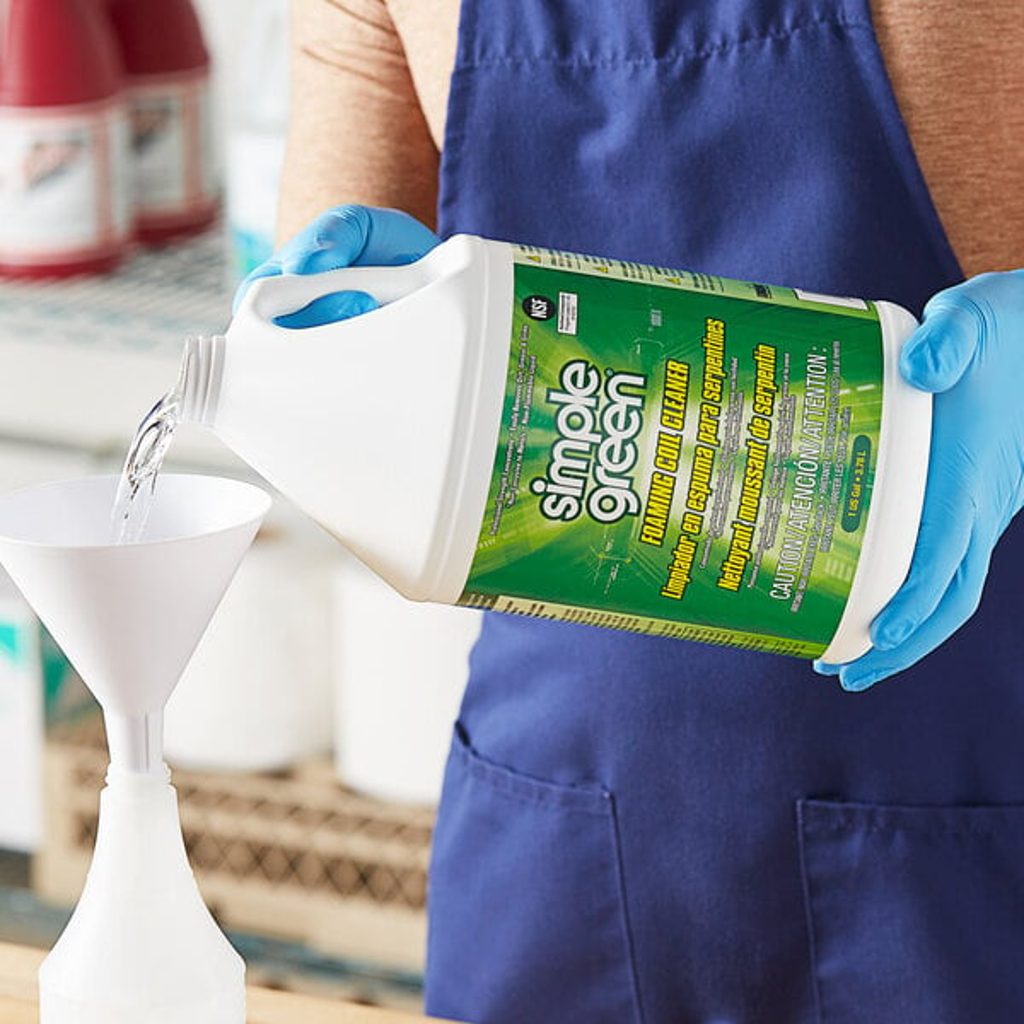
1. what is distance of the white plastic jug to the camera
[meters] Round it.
1.10
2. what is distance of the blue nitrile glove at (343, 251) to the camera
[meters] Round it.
1.26
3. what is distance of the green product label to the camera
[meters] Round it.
1.12
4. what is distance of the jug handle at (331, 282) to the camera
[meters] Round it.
1.11
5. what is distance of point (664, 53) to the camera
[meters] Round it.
1.32
